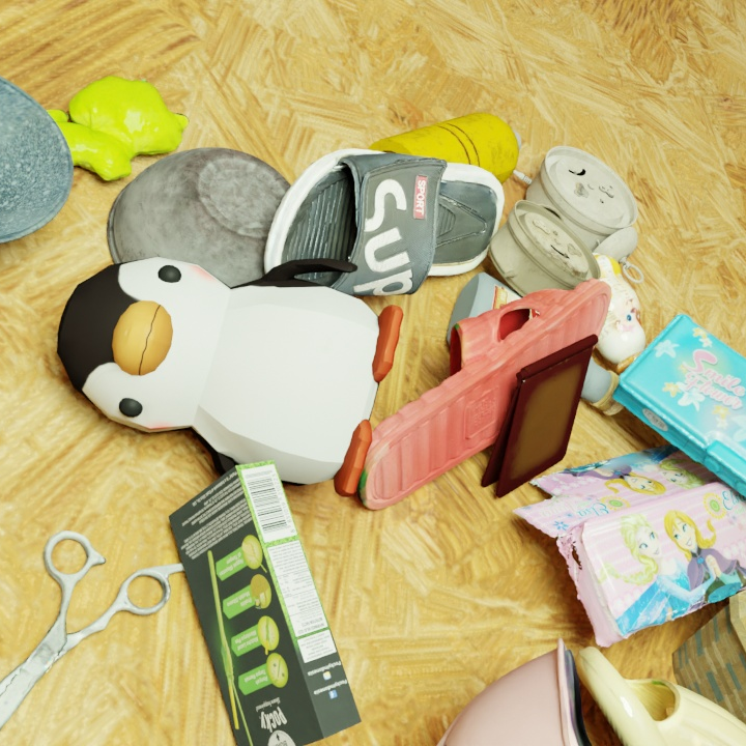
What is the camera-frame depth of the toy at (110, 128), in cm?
66.3
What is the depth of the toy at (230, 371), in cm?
58.6
